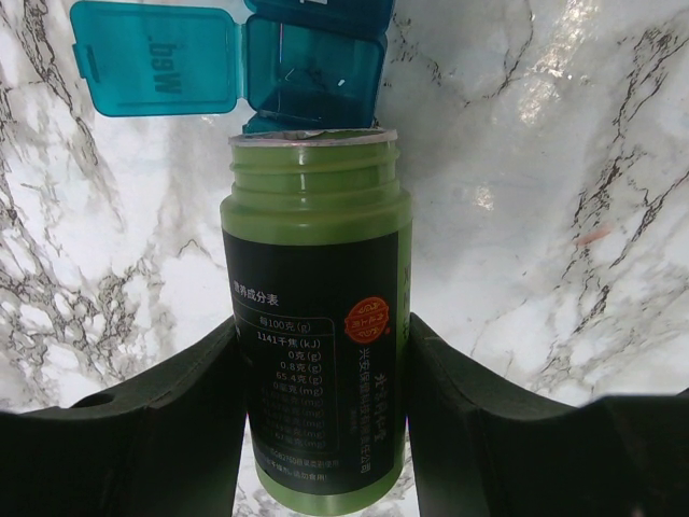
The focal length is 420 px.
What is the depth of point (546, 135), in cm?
13.8
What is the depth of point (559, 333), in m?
0.195
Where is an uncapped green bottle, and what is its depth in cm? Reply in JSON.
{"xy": [318, 270], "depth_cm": 9.3}
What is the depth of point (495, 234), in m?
0.166
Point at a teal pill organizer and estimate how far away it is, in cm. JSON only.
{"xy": [318, 75], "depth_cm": 11.8}
